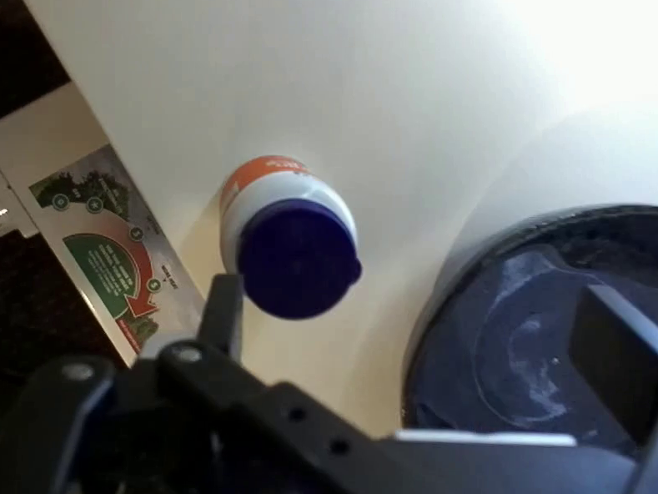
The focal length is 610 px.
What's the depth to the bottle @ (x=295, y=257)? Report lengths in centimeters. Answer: About 19.9 cm
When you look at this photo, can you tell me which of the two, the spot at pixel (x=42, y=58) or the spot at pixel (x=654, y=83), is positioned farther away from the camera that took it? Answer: The spot at pixel (x=42, y=58)
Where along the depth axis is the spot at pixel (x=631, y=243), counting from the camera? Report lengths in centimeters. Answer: About 29.7 cm
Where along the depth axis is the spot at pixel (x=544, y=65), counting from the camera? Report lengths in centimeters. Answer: About 29.3 cm
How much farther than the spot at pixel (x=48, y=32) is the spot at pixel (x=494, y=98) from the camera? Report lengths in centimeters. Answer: About 3.9 cm
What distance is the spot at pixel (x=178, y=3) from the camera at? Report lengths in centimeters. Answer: About 25.9 cm
